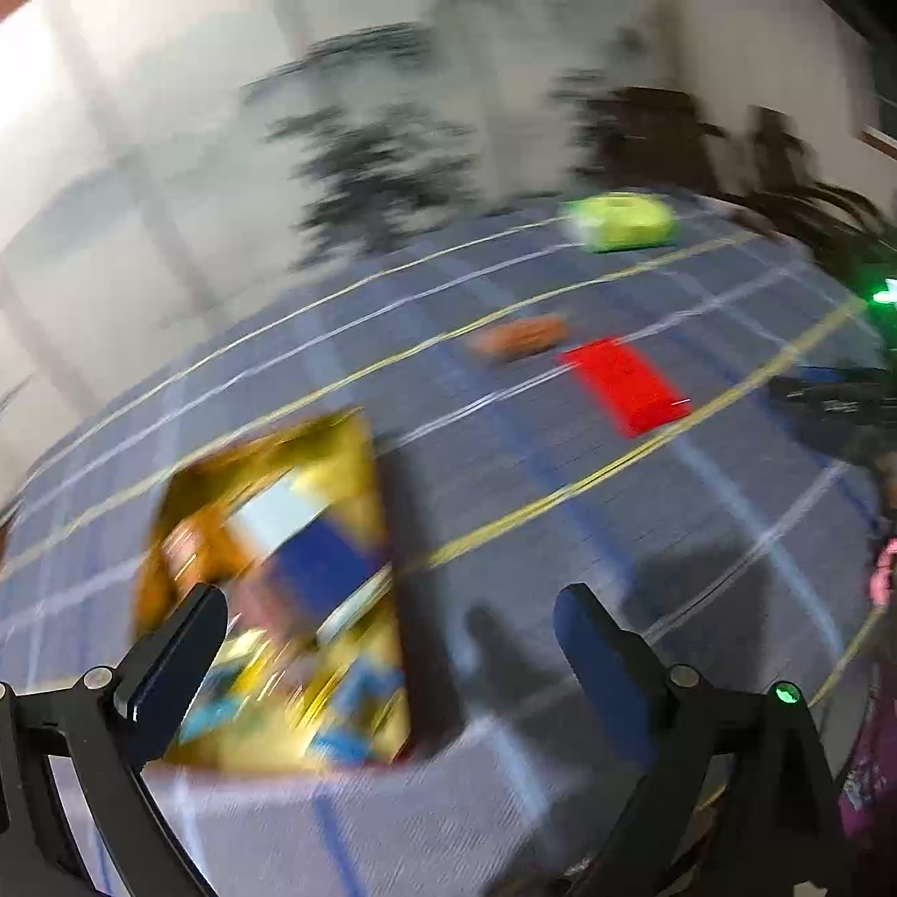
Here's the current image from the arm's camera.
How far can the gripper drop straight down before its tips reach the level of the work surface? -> About 0.115 m.
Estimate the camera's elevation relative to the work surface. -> About 0.232 m.
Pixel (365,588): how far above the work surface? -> About 0.021 m.
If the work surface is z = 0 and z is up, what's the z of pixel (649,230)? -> About 0.027 m.
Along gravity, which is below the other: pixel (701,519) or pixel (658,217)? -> Pixel (701,519).
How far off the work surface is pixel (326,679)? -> About 0.017 m.
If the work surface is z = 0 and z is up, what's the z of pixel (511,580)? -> About 0.000 m.
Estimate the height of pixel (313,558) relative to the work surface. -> About 0.027 m.
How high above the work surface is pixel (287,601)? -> About 0.025 m.
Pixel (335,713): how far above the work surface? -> About 0.019 m.
